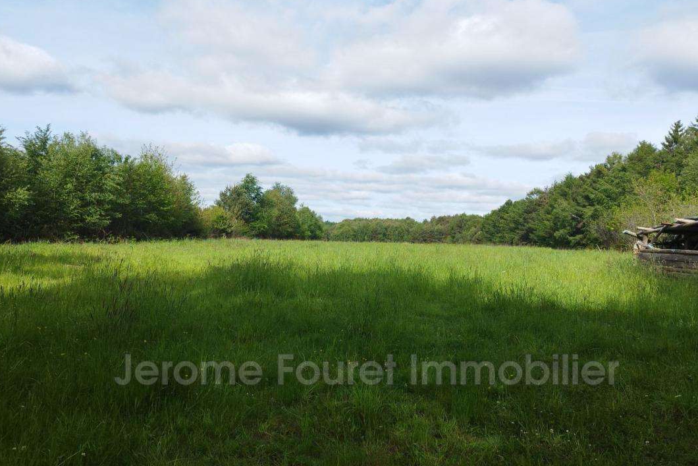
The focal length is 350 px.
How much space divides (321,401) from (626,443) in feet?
8.18

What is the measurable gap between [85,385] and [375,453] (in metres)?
2.49

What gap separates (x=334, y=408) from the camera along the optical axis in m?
3.11

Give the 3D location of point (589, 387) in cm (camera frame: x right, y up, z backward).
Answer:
(246, -158, -348)

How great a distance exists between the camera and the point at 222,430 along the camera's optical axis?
278 centimetres

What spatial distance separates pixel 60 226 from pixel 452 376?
32975mm

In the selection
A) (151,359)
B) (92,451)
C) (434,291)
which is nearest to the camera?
(92,451)

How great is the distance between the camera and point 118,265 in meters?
8.59

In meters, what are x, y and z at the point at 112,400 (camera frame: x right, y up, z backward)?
(-1.91, -1.36, -2.96)

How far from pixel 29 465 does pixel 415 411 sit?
8.70ft

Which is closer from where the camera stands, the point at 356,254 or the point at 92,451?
the point at 92,451

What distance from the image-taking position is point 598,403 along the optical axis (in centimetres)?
314

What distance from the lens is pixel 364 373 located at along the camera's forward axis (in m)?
3.80

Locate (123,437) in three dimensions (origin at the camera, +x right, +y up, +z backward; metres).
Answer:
(-1.56, -1.42, -2.53)

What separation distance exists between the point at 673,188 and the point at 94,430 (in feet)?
164

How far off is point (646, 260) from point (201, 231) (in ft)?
149

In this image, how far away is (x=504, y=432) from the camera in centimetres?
283

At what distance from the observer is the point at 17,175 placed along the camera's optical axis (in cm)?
2503

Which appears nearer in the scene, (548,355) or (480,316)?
(548,355)

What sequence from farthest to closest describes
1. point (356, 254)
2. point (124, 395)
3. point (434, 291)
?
point (356, 254)
point (434, 291)
point (124, 395)

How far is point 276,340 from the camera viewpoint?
15.1 feet

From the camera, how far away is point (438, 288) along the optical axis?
301 inches
